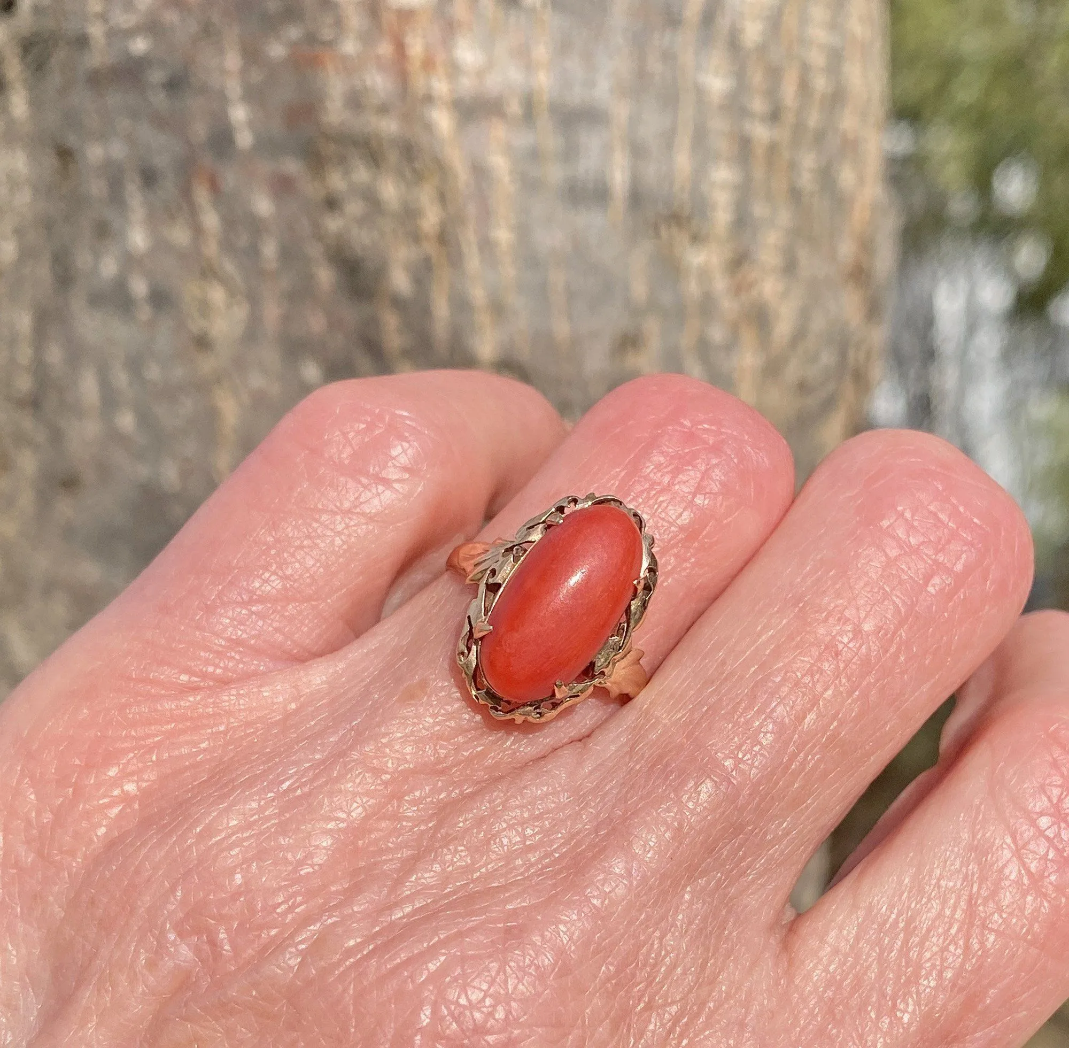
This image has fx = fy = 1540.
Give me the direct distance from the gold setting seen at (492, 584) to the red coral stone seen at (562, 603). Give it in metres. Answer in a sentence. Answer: The actual distance between the gold setting seen at (492, 584) and the red coral stone seen at (562, 603) is close to 0.007 m.
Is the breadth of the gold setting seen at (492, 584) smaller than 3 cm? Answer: Yep.
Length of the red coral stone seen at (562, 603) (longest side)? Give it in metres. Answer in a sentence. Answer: In real life, the red coral stone seen at (562, 603) is about 0.018 m long.
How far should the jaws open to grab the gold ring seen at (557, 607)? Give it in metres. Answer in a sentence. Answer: The real width of the gold ring seen at (557, 607) is roughly 0.020 m.
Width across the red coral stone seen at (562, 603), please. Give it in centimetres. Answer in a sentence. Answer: The physical width of the red coral stone seen at (562, 603) comes out to 0.9 cm.
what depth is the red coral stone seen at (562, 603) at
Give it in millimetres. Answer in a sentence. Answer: The distance from the camera to the red coral stone seen at (562, 603) is 124 mm.
